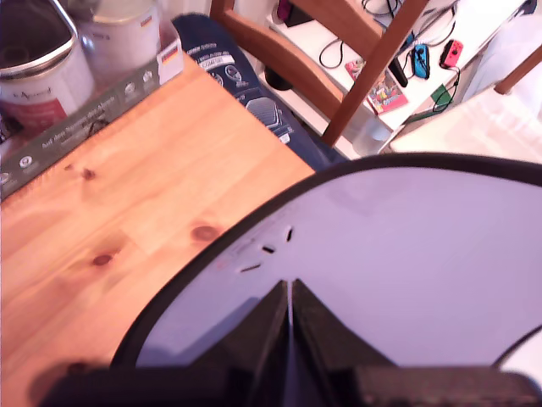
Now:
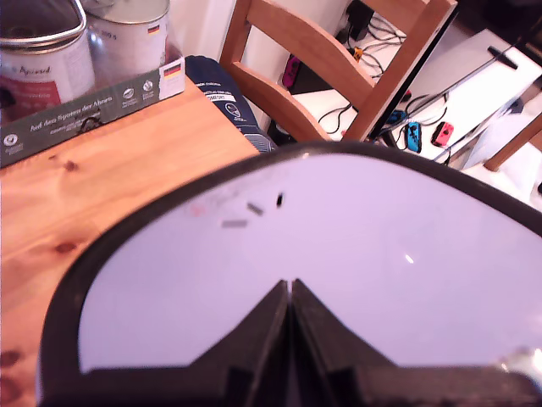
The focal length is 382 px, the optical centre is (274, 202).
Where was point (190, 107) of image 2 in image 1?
[192, 88]
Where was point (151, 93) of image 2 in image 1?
[151, 82]
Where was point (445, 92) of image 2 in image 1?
[453, 5]
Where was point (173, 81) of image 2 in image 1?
[171, 64]
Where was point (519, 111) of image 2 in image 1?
[531, 11]
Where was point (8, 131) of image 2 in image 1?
[22, 155]
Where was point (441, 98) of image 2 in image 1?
[449, 12]
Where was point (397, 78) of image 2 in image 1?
[405, 29]
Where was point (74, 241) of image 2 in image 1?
[108, 252]
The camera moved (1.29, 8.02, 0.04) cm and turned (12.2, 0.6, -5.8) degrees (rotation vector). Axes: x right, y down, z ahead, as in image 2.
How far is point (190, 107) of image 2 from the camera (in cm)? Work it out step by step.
Match in image 1: (192, 88)
Lens distortion: small
With the camera's turn undone = (192, 88) rotated by (-12.2, -0.6, 5.8) degrees = (199, 165)
Parallax in y = 165 - 107 = 58 px
Pixels from centre = 165 - 202 = -37 px
Depth = (focal length · move down - pixels from centre · move ahead) / parallax = (382 · 8.02 - (-37) · 0.04) / 58 = (3063.64 - (-1.48)) / 58 = 3065.12 / 58 = 52.8 cm
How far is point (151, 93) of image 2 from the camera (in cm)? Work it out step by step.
Match in image 1: (151, 82)
Lens distortion: small
With the camera's turn undone = (151, 82) rotated by (-12.2, -0.6, 5.8) degrees = (160, 155)
Parallax in y = 155 - 93 = 62 px
Pixels from centre = 155 - 202 = -47 px
Depth = (focal length · move down - pixels from centre · move ahead) / parallax = (382 · 8.02 - (-47) · 0.04) / 62 = (3063.64 - (-1.88)) / 62 = 3065.52 / 62 = 49.4 cm
